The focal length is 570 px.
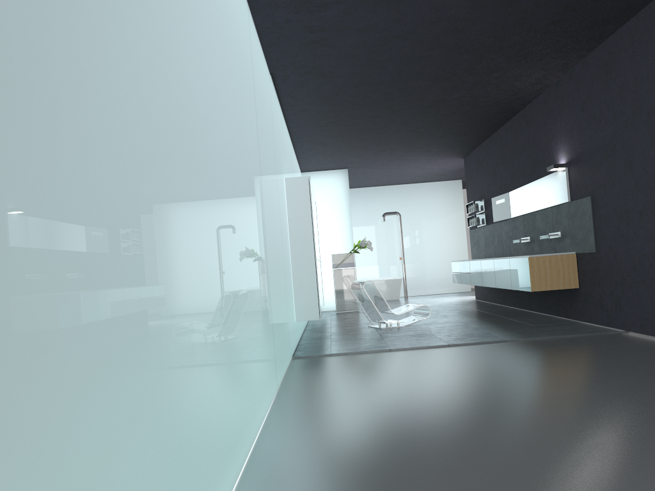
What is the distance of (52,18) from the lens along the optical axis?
134 centimetres

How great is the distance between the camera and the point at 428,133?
11.8 m

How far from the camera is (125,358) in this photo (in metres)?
1.63

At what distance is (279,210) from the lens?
24.3ft

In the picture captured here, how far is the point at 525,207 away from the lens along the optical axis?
10665 mm

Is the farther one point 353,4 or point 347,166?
point 347,166

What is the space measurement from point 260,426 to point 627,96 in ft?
19.5

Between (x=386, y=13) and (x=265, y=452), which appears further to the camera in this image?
(x=386, y=13)

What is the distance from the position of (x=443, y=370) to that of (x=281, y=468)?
2.95 m

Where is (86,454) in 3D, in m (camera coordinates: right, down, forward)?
(-0.57, 0.46, 1.33)

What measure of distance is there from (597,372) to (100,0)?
5046mm

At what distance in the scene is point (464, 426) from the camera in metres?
3.83

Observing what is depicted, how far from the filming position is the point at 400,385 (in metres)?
5.28

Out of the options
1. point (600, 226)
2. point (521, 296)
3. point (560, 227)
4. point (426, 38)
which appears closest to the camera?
point (426, 38)

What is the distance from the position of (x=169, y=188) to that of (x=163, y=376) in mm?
737

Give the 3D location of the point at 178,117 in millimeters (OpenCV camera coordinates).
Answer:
(-646, -608, 2462)

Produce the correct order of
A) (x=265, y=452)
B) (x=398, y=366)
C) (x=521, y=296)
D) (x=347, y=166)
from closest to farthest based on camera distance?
1. (x=265, y=452)
2. (x=398, y=366)
3. (x=521, y=296)
4. (x=347, y=166)

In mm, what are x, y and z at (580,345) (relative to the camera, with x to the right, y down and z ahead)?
(2992, 1038, 6708)

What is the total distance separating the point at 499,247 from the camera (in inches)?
493

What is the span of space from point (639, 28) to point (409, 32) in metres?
2.66

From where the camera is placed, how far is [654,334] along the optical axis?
22.1ft

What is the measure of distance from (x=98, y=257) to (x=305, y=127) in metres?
9.39

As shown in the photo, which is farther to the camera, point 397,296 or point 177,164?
point 397,296
